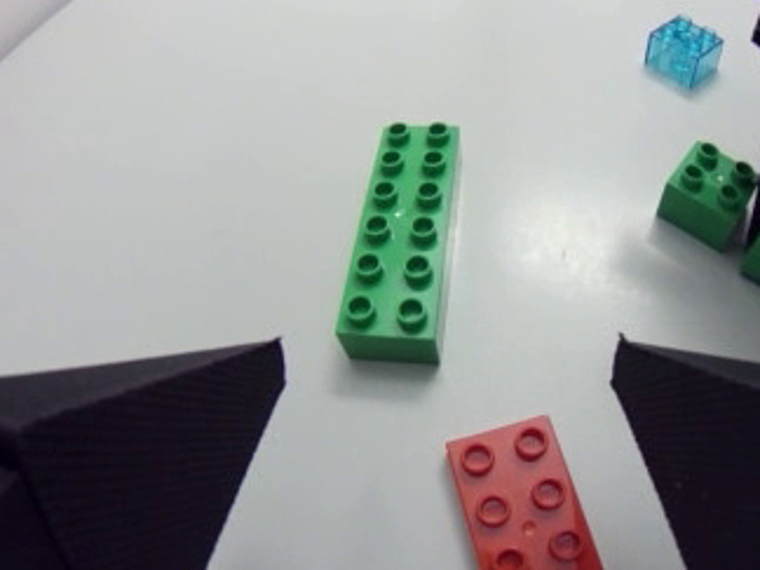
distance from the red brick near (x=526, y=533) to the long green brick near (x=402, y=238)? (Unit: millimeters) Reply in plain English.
A straight line from the red brick near (x=526, y=533) to the long green brick near (x=402, y=238) would be 103 mm long.
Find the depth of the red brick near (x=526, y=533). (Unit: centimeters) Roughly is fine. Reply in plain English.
Measured from the camera, the red brick near (x=526, y=533) is 13 cm away.
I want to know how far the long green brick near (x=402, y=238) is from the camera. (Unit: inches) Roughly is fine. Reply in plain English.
The camera sees the long green brick near (x=402, y=238) at a depth of 7 in.
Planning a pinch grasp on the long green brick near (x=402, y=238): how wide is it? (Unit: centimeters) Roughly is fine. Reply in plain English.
Width-wise, the long green brick near (x=402, y=238) comes in at 3 cm.
